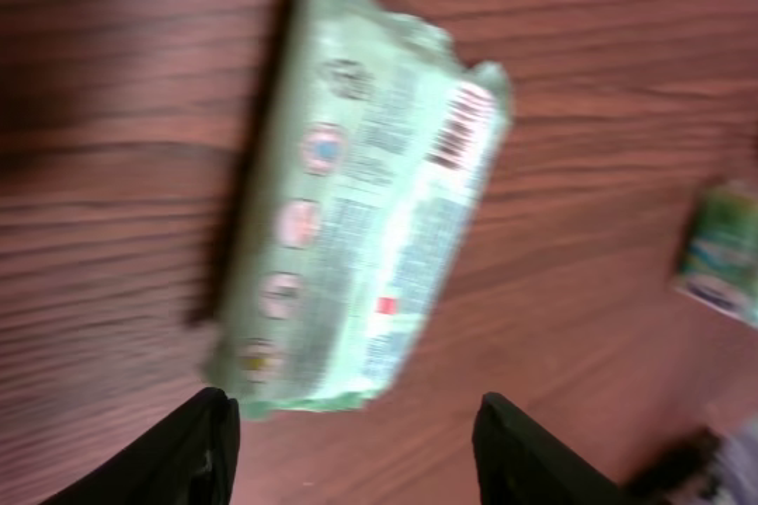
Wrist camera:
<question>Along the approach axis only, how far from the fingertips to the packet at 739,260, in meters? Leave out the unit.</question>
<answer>0.160</answer>
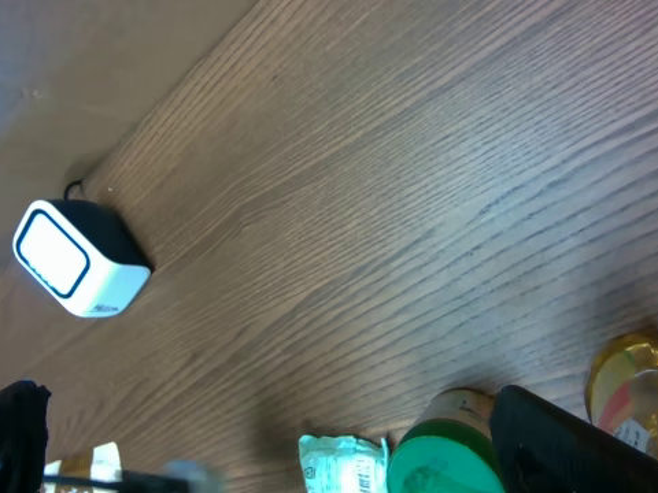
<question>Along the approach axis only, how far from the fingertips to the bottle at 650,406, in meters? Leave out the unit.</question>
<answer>0.080</answer>
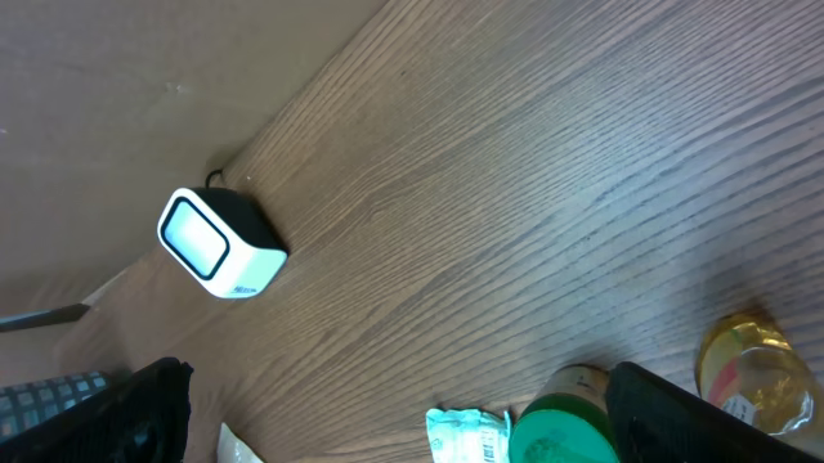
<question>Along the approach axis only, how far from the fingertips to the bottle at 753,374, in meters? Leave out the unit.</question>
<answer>0.084</answer>
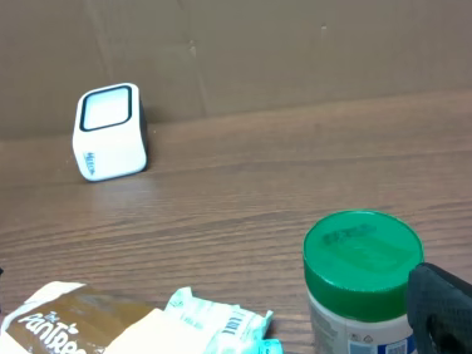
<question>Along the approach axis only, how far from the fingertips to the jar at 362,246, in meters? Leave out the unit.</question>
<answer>0.112</answer>
